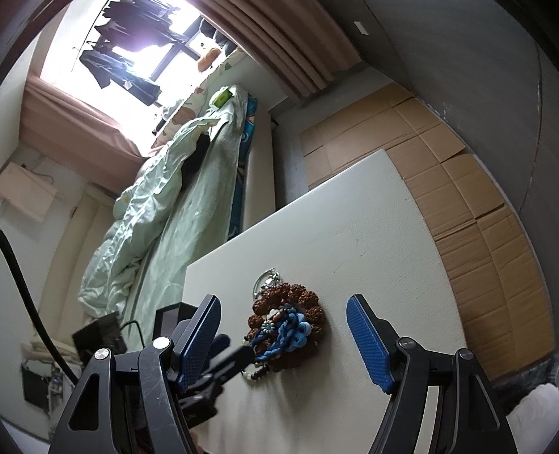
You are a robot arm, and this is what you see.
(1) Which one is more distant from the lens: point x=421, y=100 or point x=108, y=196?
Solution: Point x=108, y=196
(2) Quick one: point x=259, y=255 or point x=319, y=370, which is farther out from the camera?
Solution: Point x=259, y=255
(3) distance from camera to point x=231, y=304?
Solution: 30.5 cm
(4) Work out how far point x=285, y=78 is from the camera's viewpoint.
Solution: 125.9 cm
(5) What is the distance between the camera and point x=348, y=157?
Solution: 92.2 cm
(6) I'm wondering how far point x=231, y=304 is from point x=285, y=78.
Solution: 147.1 cm
